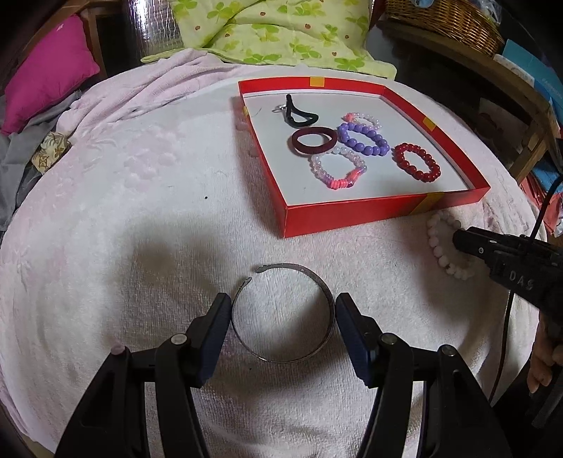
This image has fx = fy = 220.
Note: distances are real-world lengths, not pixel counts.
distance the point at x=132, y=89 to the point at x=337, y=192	48 cm
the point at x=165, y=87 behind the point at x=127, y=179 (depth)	14 cm
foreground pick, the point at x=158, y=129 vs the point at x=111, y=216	the point at x=111, y=216
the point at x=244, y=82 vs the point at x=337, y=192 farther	the point at x=244, y=82
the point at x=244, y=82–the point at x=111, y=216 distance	25 cm
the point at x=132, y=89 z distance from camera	29 cm
